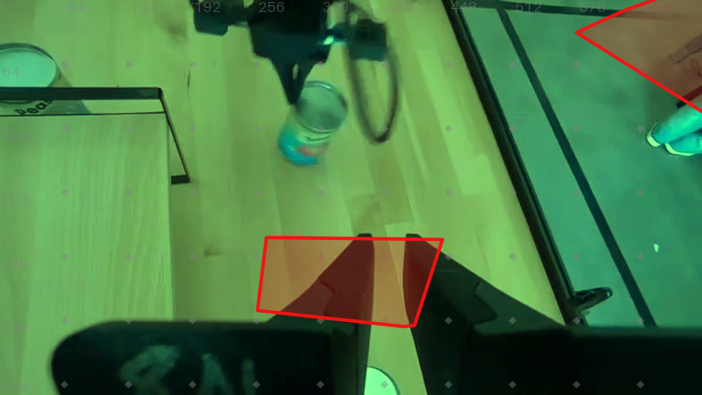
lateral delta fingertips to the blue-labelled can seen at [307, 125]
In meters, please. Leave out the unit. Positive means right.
-0.061
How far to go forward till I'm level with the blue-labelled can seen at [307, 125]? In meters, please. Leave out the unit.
0.324
